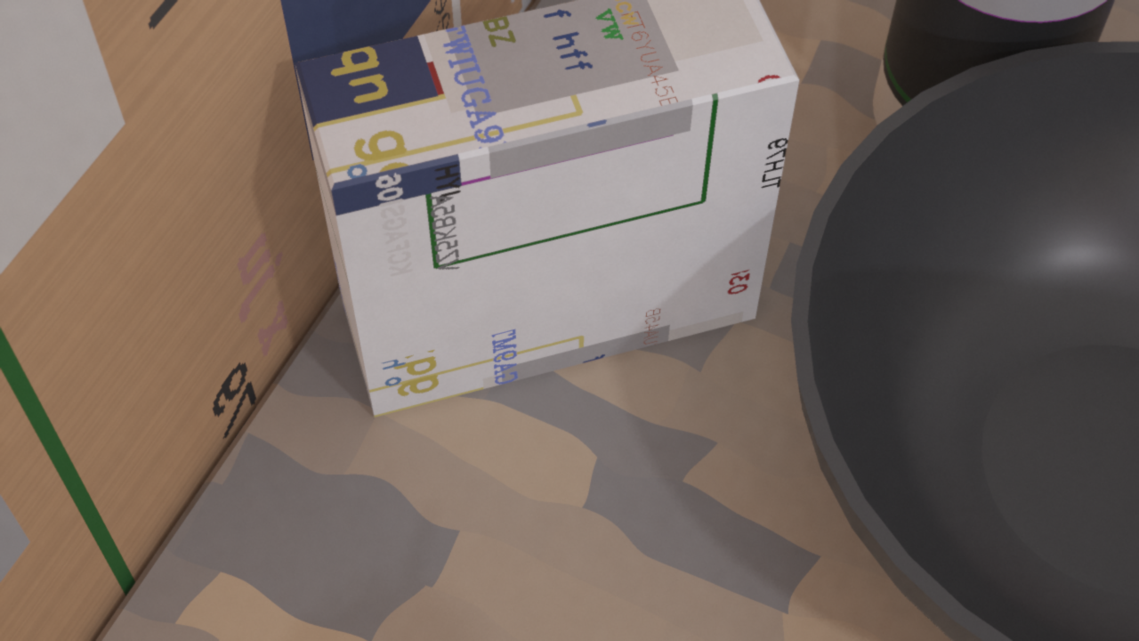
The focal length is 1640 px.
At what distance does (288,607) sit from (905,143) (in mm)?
152

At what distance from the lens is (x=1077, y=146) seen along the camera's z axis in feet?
1.138

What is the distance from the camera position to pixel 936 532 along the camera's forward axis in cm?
32.0

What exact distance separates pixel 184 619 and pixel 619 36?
139mm

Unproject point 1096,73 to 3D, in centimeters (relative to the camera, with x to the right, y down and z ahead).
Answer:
(10.8, -5.1, 33.7)

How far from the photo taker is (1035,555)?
1.058 feet

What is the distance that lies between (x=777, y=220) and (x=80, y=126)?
172 millimetres

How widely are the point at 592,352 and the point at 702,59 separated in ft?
0.259

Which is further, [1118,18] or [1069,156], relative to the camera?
[1118,18]

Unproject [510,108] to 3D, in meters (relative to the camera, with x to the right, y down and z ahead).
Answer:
(-0.010, -0.037, 0.286)

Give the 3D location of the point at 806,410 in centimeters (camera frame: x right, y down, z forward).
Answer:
(4.2, 1.6, 28.8)

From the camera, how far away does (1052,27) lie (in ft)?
1.094

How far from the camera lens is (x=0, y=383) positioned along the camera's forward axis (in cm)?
25.6

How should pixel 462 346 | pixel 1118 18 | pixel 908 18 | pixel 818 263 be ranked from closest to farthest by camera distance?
pixel 818 263 → pixel 462 346 → pixel 908 18 → pixel 1118 18

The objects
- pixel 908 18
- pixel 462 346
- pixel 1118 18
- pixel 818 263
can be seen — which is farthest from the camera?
pixel 1118 18

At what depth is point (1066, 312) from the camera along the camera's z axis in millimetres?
352

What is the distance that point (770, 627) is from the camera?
1.045 feet

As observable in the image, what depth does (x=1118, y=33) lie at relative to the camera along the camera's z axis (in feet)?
1.322

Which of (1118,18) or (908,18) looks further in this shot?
(1118,18)

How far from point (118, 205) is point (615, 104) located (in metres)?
0.086

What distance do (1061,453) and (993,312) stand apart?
3.4 centimetres

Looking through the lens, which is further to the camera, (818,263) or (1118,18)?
(1118,18)

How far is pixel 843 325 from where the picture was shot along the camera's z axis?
0.324 m
